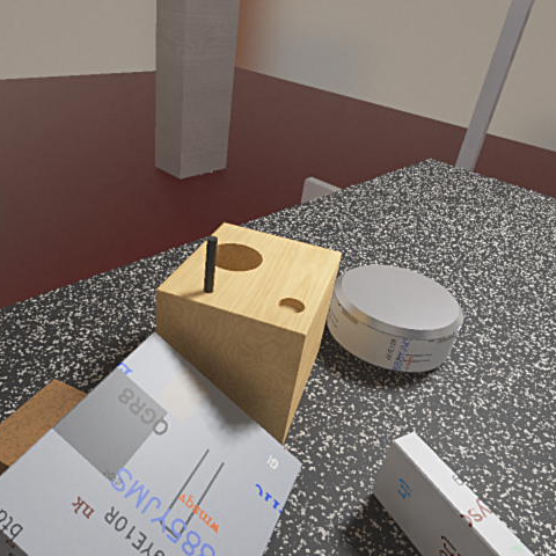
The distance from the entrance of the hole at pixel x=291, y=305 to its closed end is 0.4cm.
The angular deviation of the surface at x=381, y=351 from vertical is 0°.
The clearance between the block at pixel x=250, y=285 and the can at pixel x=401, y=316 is 1.4cm.
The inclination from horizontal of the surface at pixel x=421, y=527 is 90°.
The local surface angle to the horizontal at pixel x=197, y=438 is 28°.
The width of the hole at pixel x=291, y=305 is 1.3cm.
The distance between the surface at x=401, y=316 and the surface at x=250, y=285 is 11.4cm.
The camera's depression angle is 31°.
